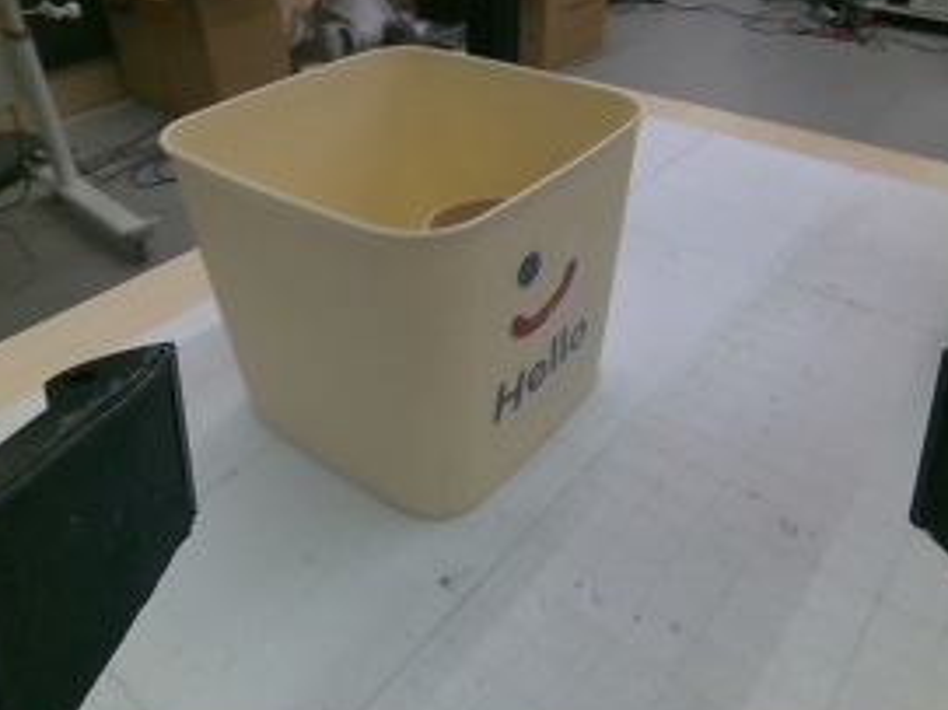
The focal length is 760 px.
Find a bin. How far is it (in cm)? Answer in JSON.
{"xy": [407, 183], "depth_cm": 42.5}
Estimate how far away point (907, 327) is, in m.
0.431
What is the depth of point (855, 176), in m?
0.586
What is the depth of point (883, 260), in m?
0.488
